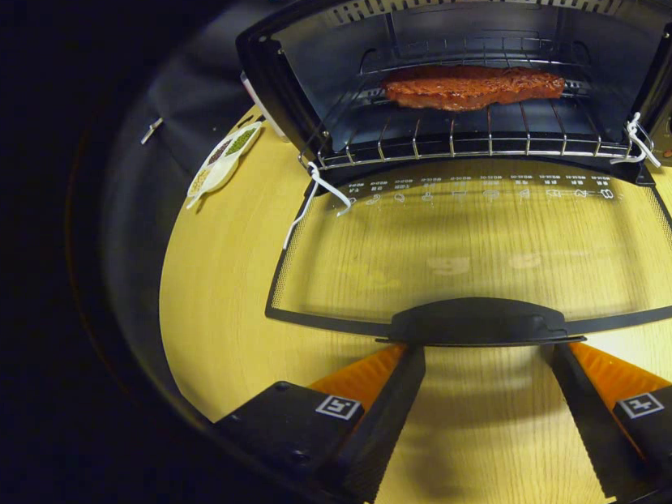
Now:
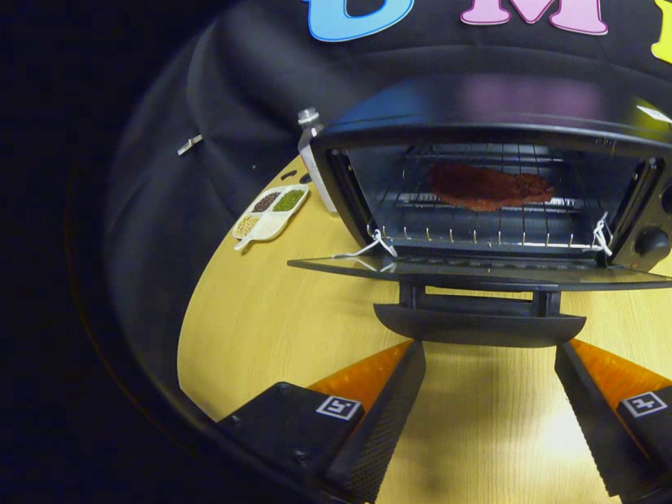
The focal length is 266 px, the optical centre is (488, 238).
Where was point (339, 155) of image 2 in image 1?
[267, 42]
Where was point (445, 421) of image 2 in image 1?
[442, 392]
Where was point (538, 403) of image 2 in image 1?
hidden
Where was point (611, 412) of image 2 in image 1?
on the gripper
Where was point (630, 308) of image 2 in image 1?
[668, 213]
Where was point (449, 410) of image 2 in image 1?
[445, 375]
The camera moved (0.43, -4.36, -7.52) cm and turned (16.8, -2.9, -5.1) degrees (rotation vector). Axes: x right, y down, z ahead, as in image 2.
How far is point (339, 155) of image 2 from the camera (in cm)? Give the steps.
Match in image 1: (267, 42)
Lens distortion: too large to triangulate
Depth ≈ 17.4 cm
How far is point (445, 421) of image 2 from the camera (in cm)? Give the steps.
Match in image 1: (442, 392)
Lens distortion: too large to triangulate
Depth ≈ 17.2 cm
